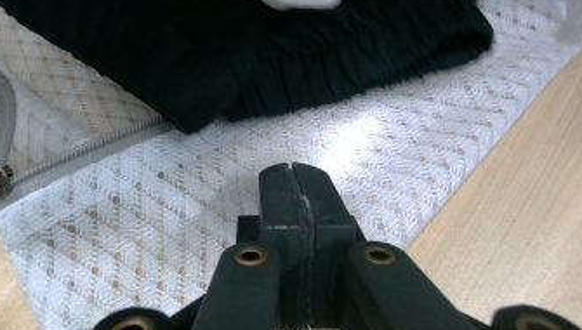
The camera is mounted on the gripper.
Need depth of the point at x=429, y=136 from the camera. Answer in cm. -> 11.8 cm
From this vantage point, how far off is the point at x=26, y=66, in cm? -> 11.9 cm
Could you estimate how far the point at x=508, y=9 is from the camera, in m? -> 0.147 m
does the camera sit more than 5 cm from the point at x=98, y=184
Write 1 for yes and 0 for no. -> 1
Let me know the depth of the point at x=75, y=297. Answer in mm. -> 88 mm
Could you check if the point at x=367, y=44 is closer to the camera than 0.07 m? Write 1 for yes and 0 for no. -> 0
